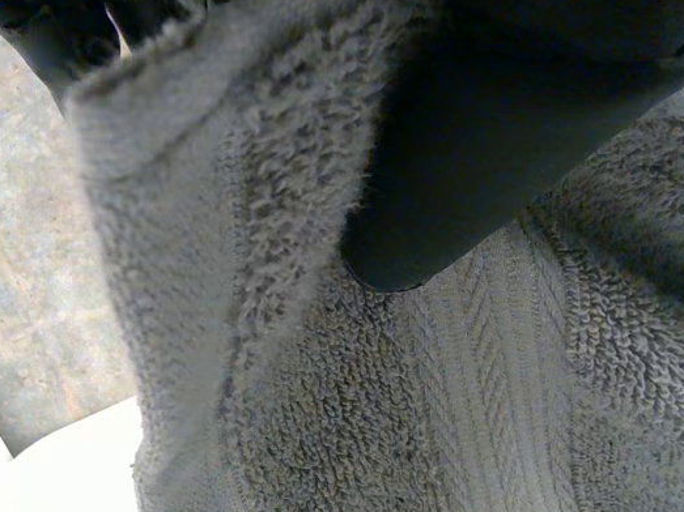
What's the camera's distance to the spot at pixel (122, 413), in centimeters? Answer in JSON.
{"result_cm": 60.5}

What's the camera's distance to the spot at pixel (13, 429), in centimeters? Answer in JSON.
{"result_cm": 60.8}

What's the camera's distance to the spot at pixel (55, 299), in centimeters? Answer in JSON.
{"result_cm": 60.7}

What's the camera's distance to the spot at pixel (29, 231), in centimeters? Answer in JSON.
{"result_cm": 59.0}

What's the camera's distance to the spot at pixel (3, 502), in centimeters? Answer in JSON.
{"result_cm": 48.7}

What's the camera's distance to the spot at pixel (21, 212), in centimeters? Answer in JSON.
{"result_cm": 58.5}

